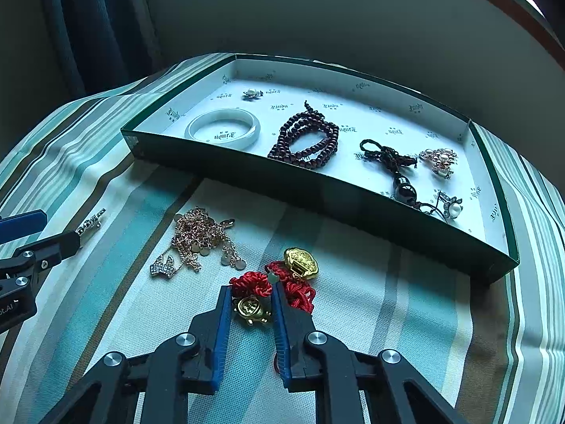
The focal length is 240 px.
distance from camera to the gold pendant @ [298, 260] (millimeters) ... 128
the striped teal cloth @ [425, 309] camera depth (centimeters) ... 11.4
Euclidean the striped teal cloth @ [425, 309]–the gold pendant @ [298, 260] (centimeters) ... 8.8
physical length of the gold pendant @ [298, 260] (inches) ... 0.8
